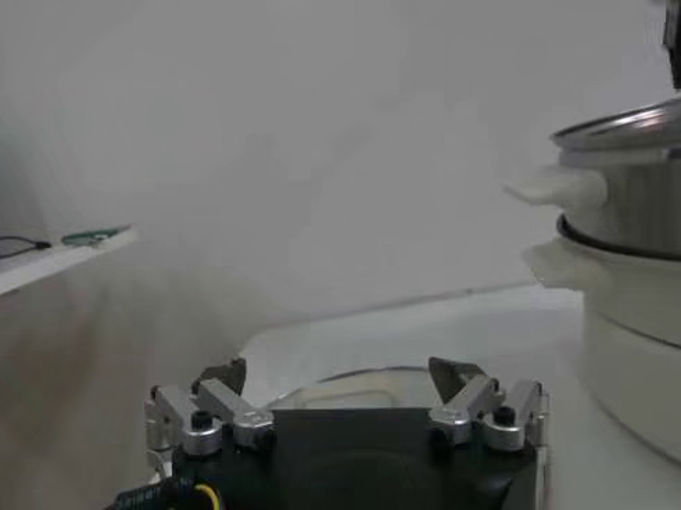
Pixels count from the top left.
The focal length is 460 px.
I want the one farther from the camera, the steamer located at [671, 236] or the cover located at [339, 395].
The cover.

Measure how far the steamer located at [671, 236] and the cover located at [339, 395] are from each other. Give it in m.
0.242 m.

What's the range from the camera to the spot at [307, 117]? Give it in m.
0.667 m.

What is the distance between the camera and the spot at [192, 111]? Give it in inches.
27.0 in.

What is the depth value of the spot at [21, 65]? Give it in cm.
69.9 cm.

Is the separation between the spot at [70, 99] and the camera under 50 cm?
No.

